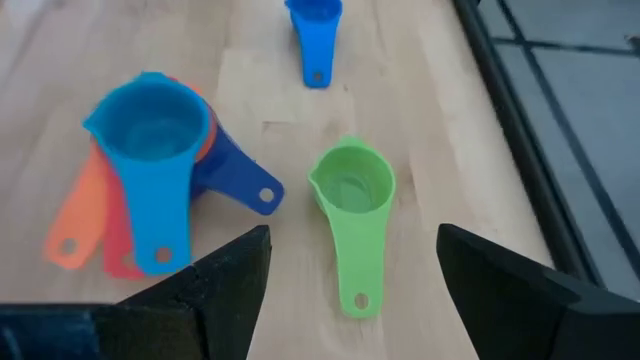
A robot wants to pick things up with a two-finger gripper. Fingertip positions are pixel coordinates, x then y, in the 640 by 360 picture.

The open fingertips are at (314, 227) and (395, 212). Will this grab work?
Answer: Yes

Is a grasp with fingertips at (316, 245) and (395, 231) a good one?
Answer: Yes

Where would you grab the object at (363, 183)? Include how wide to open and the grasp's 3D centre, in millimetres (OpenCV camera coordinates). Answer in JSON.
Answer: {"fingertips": [[311, 235], [401, 214]], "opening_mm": 78, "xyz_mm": [30, 34, 262]}

